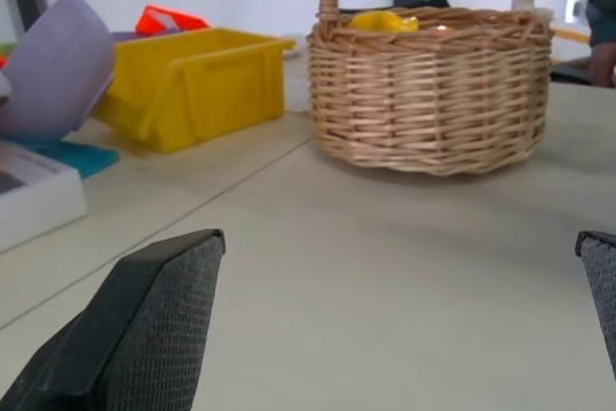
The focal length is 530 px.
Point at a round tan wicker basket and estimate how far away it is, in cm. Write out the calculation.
Location: (430, 90)
Endpoints: (310, 32), (552, 32)
Size in pixels = 552 - 310 = 242 px
Actual size ~ 17.7 cm
Distance = focal length * actual size / size in pixels = 530 * 17.7 / 242 = 38.8 cm
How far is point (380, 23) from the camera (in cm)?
42.0
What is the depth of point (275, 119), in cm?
54.6
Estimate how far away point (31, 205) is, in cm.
32.3
